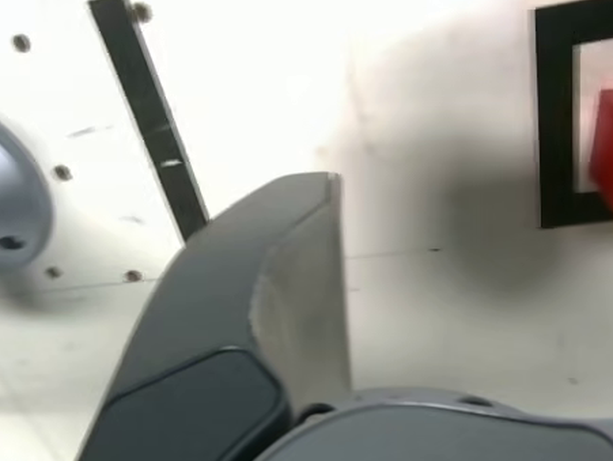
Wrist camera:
**Which one is more distant from the lens: pixel (503,120) or pixel (423,356)?**
pixel (423,356)

**What's the as-the-crow-flies distance from pixel (61,284) to pixel (167,367)? Don't use digits.**
eleven inches

**Relative to the camera, is pixel (260,390) nearer than pixel (61,284)?**
yep

